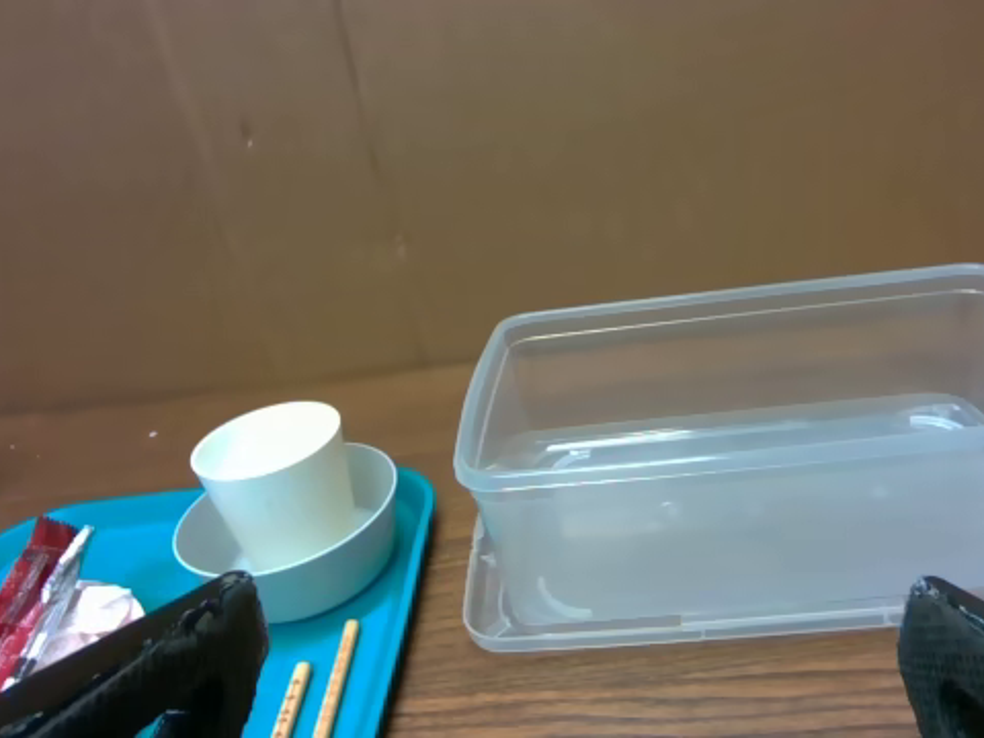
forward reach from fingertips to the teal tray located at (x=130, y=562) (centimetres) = 25.7
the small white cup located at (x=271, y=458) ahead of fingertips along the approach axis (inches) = 8.5
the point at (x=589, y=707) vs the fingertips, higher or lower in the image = lower
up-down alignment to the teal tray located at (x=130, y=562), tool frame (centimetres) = 21.8 down
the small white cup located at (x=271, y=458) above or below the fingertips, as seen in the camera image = above
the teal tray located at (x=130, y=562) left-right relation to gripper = left
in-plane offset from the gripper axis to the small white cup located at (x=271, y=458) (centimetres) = 15.9 to the left; 11.2 down
